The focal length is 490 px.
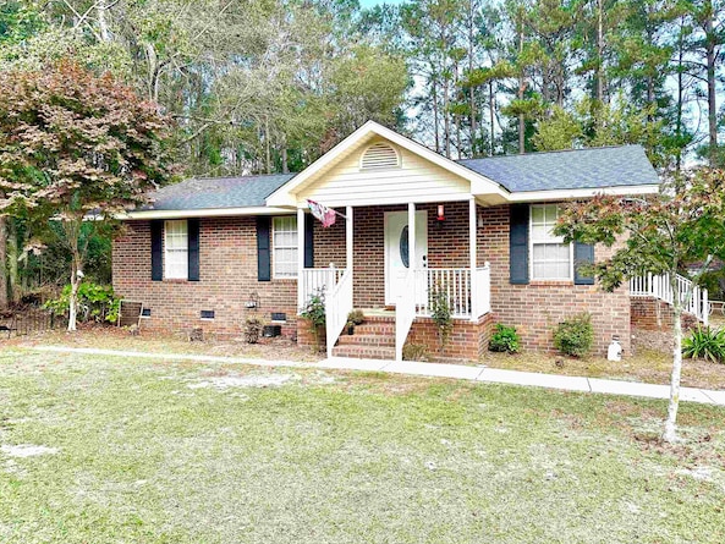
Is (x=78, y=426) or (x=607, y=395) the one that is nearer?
(x=78, y=426)

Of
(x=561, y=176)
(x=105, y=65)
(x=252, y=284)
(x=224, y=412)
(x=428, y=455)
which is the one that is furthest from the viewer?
(x=105, y=65)

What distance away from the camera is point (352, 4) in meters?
28.4

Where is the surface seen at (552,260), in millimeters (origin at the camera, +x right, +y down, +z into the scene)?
(3618, -211, 9333)

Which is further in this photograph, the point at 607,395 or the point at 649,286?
the point at 649,286

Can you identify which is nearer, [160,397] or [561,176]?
[160,397]

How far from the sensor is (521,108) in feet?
71.8

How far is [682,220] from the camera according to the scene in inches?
176

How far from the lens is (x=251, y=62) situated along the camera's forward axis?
20.1 m

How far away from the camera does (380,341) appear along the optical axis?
8902 millimetres

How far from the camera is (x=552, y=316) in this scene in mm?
9282

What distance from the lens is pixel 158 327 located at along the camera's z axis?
39.8ft

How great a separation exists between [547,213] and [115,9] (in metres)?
16.4

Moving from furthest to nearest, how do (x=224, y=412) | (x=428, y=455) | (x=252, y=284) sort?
(x=252, y=284)
(x=224, y=412)
(x=428, y=455)

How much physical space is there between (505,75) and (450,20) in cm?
536

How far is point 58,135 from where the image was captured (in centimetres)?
991

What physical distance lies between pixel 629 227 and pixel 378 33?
2638cm

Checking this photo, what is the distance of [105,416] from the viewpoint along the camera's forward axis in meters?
5.42

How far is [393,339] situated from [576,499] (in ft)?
18.0

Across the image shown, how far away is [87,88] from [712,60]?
25.8 m

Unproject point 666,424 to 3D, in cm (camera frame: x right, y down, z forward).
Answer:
(292, 146, 470)

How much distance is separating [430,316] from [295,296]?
12.0ft

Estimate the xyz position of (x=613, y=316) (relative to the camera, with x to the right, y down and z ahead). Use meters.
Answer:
(4.60, 0.81, 8.97)
